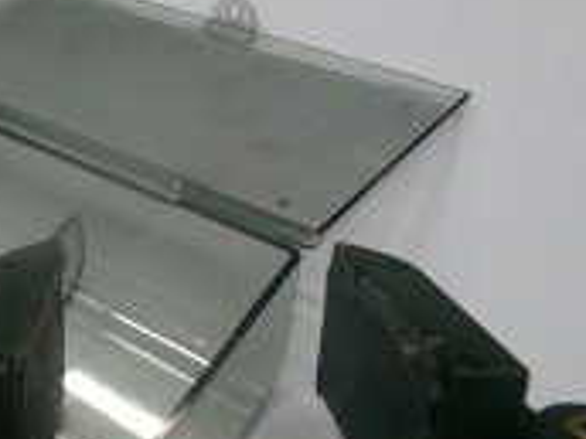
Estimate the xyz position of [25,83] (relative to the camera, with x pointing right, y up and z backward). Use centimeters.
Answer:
(-9.9, 5.1, -26.6)

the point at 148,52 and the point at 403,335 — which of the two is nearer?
the point at 403,335

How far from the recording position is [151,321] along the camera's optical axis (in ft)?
0.628

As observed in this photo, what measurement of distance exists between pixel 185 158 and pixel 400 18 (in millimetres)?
115

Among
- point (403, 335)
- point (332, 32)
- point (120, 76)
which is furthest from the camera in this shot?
point (332, 32)

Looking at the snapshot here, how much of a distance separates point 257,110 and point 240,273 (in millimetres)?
108

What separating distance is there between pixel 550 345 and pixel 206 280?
0.088 m

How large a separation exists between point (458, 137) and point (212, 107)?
8.0 cm

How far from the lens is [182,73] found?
275mm

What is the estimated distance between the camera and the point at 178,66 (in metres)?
0.278

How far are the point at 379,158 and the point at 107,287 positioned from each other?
0.099 metres

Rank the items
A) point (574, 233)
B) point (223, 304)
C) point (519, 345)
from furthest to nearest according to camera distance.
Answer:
point (574, 233) → point (519, 345) → point (223, 304)

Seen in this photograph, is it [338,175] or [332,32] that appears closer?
[338,175]

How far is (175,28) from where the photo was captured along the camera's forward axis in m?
0.297

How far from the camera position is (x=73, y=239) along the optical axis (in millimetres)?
184

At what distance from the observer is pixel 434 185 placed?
240 millimetres

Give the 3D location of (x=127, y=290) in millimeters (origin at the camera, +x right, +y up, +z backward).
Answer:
(-44, -19, -193)

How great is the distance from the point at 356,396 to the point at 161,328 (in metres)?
0.108

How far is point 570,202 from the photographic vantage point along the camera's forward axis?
23.8 cm

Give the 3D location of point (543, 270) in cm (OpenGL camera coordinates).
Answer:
(6.5, -1.4, -21.9)

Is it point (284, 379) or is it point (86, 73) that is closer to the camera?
point (284, 379)

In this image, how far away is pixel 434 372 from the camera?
0.077 meters

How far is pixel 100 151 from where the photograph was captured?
17.3cm
